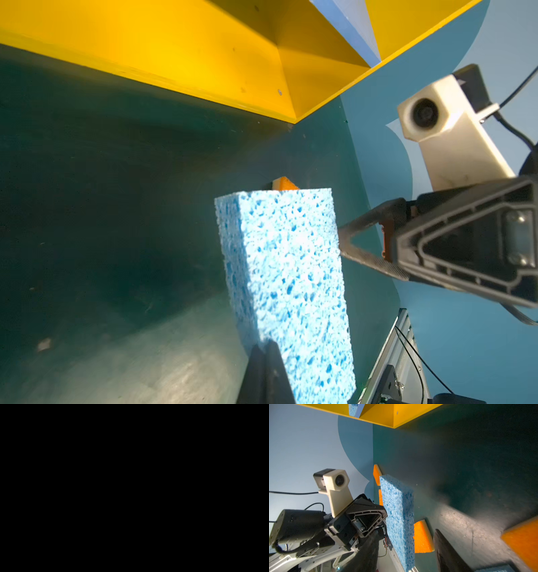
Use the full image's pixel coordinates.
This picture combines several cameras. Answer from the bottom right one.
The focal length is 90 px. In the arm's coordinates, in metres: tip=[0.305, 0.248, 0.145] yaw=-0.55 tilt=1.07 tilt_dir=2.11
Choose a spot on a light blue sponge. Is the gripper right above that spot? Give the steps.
Light blue sponge: at (398, 514)
Spot straight below the gripper: (467, 509)
Error right in the image ≈ -0.022 m
Error up in the image ≈ 0.011 m, after correcting for the viewing angle (in raw pixels, the point is below the landing spot)
Image right, in the arm's axes = (cos(yaw), sin(yaw)) = (cos(-0.55), sin(-0.55)) = (0.853, -0.523)
Image up, in the arm's axes = (-sin(yaw), cos(yaw)) = (0.523, 0.853)
Move = error right × image right + error up × image up = -0.022 × (0.853, -0.523) + 0.011 × (0.523, 0.853) = (-0.013, 0.021) m
Target = tip + move = (0.305, 0.248) + (-0.013, 0.021) = (0.292, 0.269) m
Length of the move = √((-0.013)² + 0.021²) = 0.025 m
Lined up (within 0.02 m)? 0.025 ≥ 0.02, so no
